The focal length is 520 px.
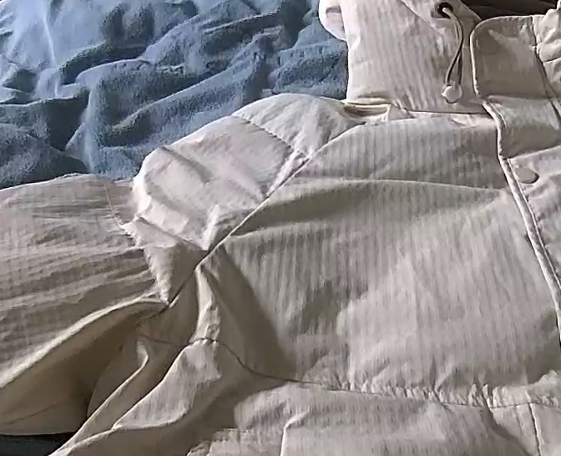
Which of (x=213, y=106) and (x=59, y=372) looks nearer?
(x=59, y=372)

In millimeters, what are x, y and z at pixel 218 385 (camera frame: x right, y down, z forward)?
(-27, 62, 200)

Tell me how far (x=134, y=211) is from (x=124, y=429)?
168 mm

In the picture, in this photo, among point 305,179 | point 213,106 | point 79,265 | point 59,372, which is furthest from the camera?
point 213,106

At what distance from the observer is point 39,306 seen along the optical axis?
21.7 centimetres

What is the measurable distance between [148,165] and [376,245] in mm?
165

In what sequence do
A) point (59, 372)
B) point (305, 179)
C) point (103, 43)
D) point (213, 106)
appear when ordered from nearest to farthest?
point (59, 372) < point (305, 179) < point (213, 106) < point (103, 43)

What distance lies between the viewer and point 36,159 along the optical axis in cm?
41.1

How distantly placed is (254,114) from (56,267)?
7.39 inches

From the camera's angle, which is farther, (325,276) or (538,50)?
(538,50)

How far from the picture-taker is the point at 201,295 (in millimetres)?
239

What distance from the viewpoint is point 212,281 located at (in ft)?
0.80

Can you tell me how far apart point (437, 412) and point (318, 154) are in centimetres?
18.0

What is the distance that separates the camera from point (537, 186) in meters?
0.28

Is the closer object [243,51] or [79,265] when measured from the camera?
[79,265]

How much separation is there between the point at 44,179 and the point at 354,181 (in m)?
0.26

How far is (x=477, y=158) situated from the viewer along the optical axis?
30.8 centimetres

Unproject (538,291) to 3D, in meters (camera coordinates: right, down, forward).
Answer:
(0.127, 0.029, 0.230)

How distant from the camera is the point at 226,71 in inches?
18.81

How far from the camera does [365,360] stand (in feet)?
0.73

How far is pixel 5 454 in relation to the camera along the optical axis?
7.57 inches

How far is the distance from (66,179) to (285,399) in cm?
22.8

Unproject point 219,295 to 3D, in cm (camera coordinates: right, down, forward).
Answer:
(-2.9, 3.1, 24.1)
